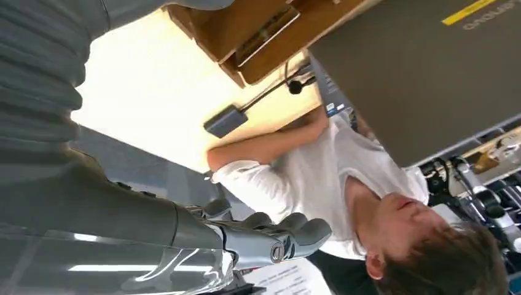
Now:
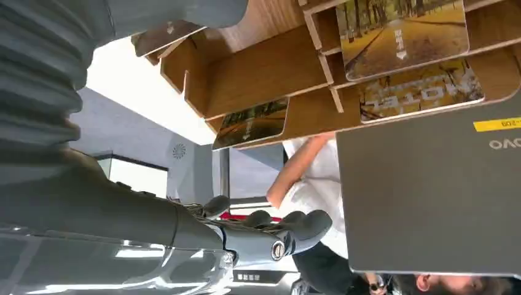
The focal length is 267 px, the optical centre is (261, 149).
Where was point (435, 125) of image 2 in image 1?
[413, 35]
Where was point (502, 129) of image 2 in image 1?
[468, 14]
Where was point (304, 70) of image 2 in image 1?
out of view
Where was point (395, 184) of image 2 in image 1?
[404, 88]
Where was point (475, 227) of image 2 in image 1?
[490, 86]
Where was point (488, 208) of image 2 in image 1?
[492, 69]
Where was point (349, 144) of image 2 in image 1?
[347, 79]
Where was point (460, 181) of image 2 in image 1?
[457, 62]
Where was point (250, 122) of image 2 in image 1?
[264, 32]
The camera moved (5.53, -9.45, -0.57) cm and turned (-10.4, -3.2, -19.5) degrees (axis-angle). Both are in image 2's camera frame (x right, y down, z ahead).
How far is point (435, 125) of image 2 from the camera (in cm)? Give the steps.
Match in image 1: (413, 35)
Lens distortion: small
Without the rotation = (413, 35) rotated by (10.4, 3.2, 19.5) degrees = (489, 37)
Disparity in y = 37 − 125 = -88 px
Pixels from centre = 37 − 149 = -112 px
Depth = (focal length × move down − pixels from centre × move ahead) / disparity = (267 × (-9.45) − (-112) × (-0.57)) / (-88) = (-2523.15 − 63.84) / (-88) = -2586.99 / (-88) = 29.4 cm
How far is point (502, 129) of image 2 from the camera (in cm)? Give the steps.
Match in image 1: (468, 14)
Lens distortion: small
Without the rotation = (468, 14) rotated by (10.4, 3.2, 19.5) degrees = (562, 34)
Disparity in y = 34 − 129 = -95 px
Pixels from centre = 34 − 149 = -115 px
Depth = (focal length × move down − pixels from centre × move ahead) / disparity = (267 × (-9.45) − (-115) × (-0.57)) / (-95) = (-2523.15 − 65.55) / (-95) = -2588.7 / (-95) = 27.2 cm
